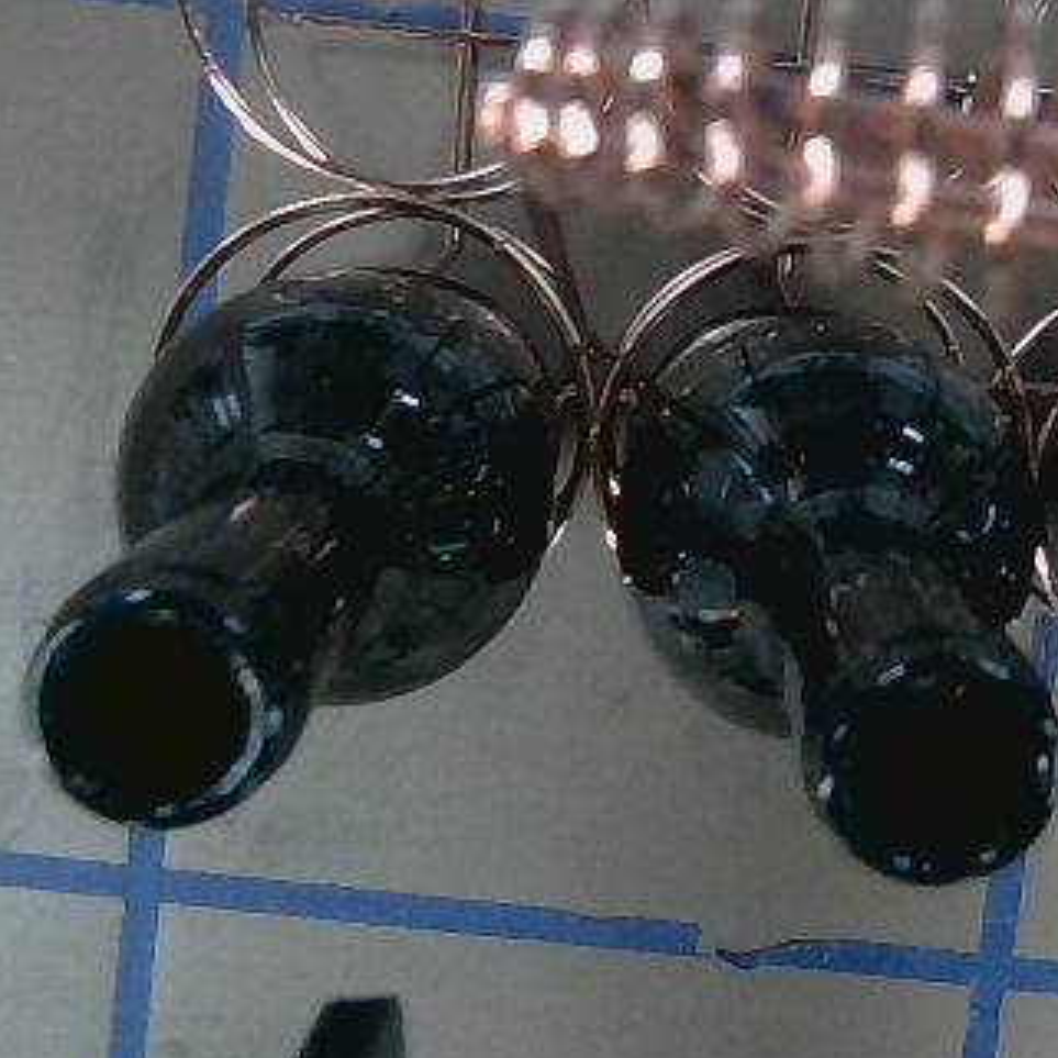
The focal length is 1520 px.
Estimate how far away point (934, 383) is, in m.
0.246
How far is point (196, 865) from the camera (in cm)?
41.7
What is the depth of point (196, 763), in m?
0.156
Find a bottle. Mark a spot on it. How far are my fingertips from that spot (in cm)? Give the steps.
Where the fingertips would meet: pixel (824, 1034), depth ≈ 16.0 cm
Bottle: pixel (377, 568), depth ≈ 21.3 cm
Forward = object depth − fingertip depth = 21.3 − 16.0 = 5.3 cm
Right of the fingertips ≈ -5.9 cm
Down from the fingertips ≈ -4.5 cm
Straight-line distance = √(forward² + right² + down²) = √(5.3² + (-5.9)² + (-4.5)²) = 9.1 cm
